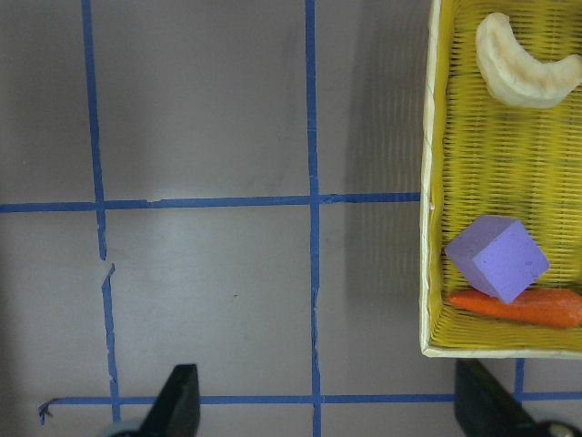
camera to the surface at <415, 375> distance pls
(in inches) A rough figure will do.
19 inches
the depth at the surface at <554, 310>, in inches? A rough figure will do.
17 inches
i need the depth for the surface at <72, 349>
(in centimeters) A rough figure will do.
50 centimeters
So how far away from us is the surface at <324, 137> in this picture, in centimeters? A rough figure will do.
47 centimeters
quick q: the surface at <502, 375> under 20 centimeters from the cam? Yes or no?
No
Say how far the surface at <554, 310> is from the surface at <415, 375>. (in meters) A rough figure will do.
0.17 meters
